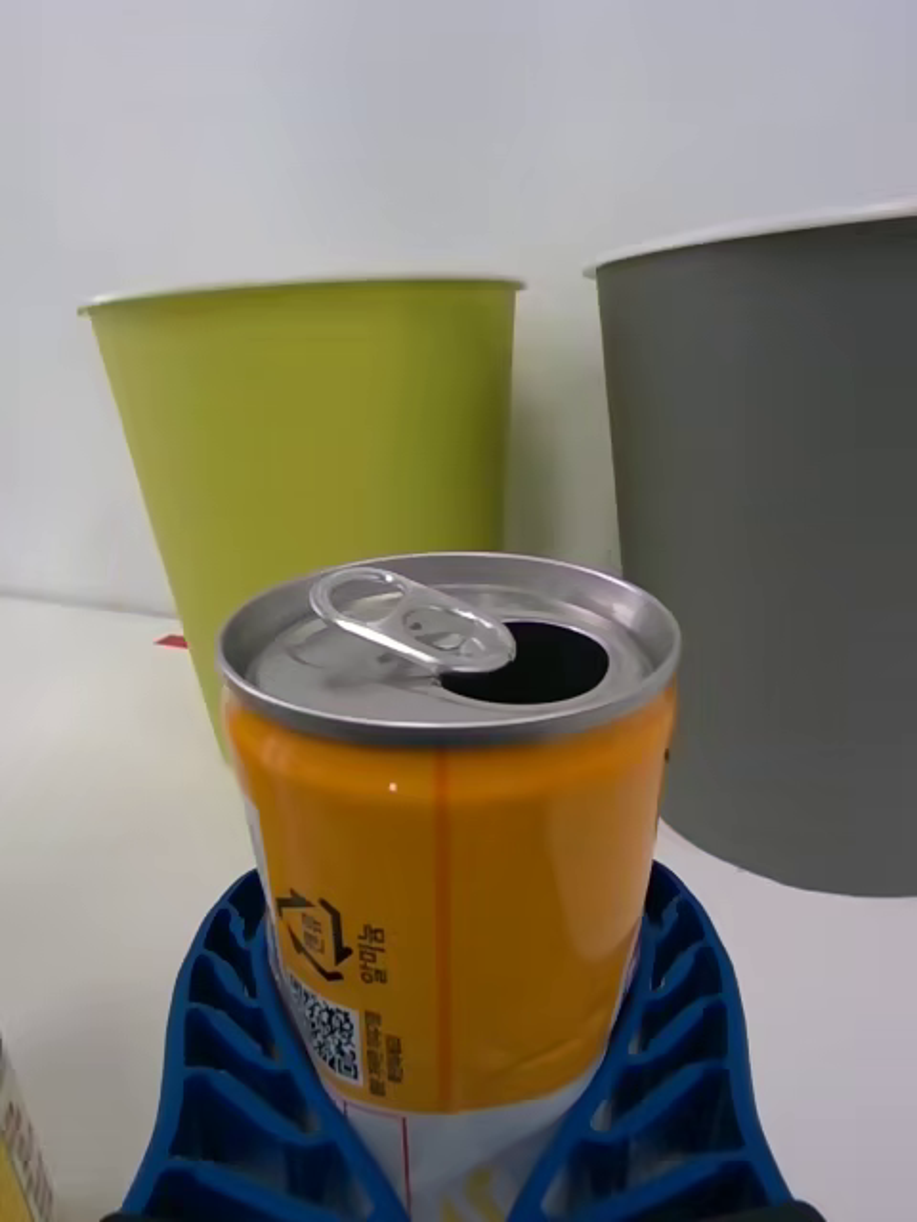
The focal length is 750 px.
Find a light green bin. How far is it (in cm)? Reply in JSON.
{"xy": [306, 442], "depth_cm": 29.4}
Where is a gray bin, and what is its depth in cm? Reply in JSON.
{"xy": [765, 535], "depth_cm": 24.4}
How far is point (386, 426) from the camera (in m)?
0.298
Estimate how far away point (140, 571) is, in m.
0.625
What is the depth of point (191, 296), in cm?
27.1
